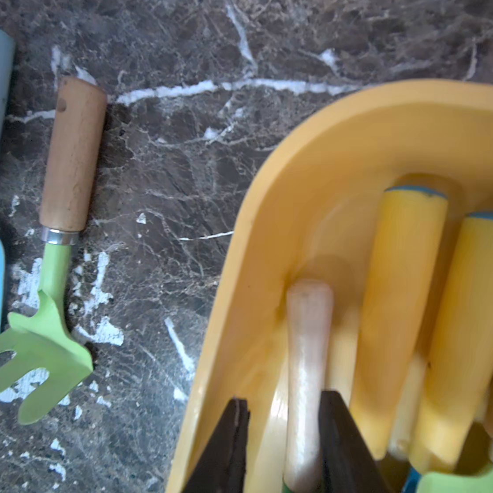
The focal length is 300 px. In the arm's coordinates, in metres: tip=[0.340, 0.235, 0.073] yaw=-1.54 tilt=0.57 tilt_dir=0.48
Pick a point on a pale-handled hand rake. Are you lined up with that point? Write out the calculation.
Pale-handled hand rake: pixel (308, 339)
Where the gripper would land: (311, 372)
Error right in the picture ~ -0.001 m
Error up in the picture ~ 0.014 m
Picture right, in the arm's axes = (cos(yaw), sin(yaw)) = (cos(-1.54), sin(-1.54)) = (0.031, -1.000)
Picture up, in the arm's axes = (-sin(yaw), cos(yaw)) = (1.000, 0.031)
Move = error right * picture right + error up * picture up = -0.001 * (0.031, -1.000) + 0.014 * (1.000, 0.031) = (0.014, 0.001) m
Target = tip + move = (0.340, 0.235) + (0.014, 0.001) = (0.354, 0.236) m
Distance to move = sqrt(0.014**2 + 0.001**2) = 0.014 m
Lined up (within 0.02 m)? 0.014 < 0.02, so yes
